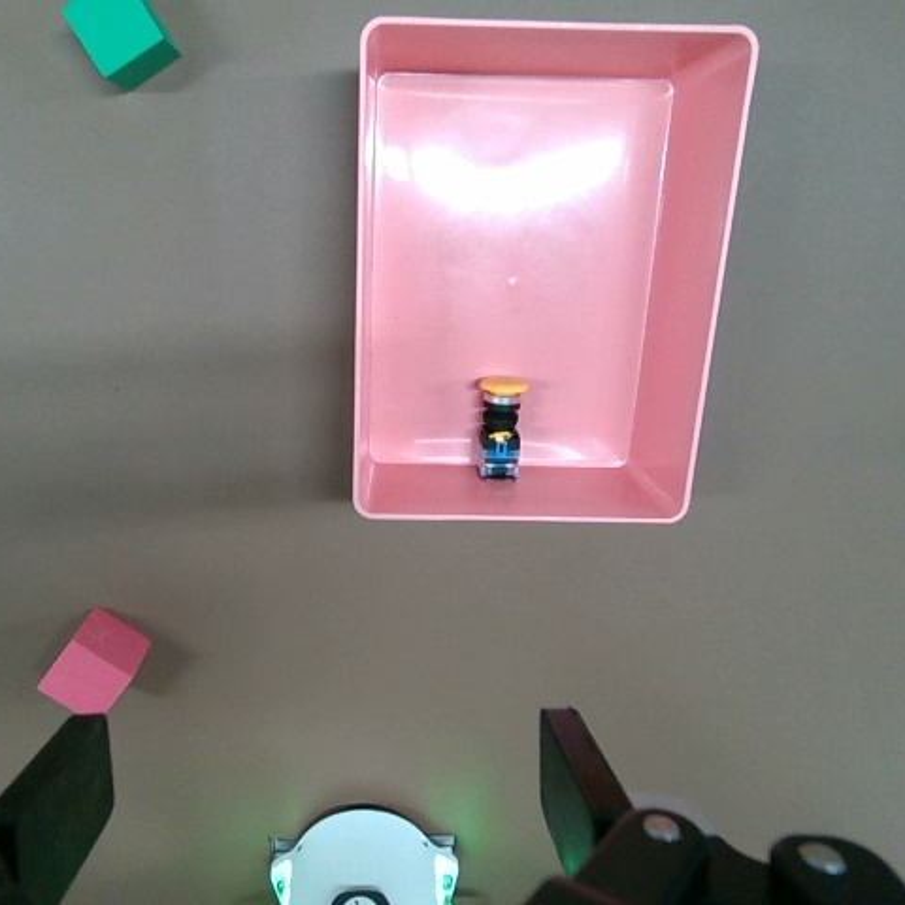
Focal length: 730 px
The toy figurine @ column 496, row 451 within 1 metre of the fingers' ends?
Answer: Yes.
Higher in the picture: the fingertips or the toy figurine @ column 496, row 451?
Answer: The toy figurine @ column 496, row 451.
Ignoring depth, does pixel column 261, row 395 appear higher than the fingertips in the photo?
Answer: Yes.
